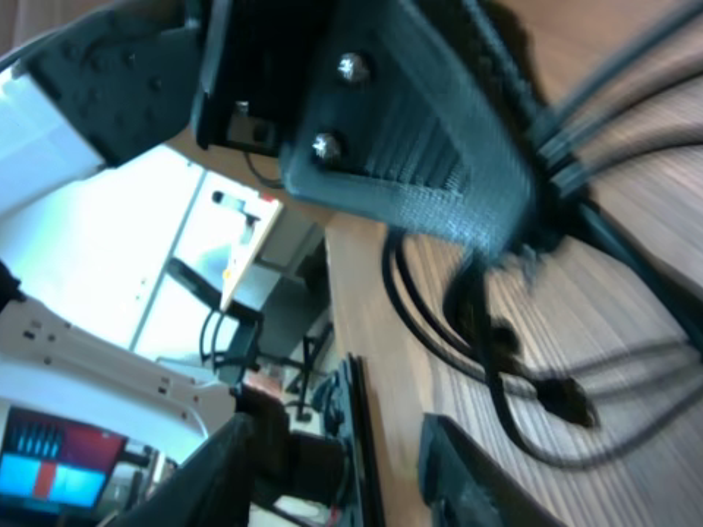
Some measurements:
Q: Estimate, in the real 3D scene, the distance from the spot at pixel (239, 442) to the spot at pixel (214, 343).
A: Around 283 cm
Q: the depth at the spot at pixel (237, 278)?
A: Around 231 cm
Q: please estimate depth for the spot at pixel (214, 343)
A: Around 276 cm
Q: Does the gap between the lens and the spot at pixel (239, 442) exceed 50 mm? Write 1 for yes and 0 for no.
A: 1
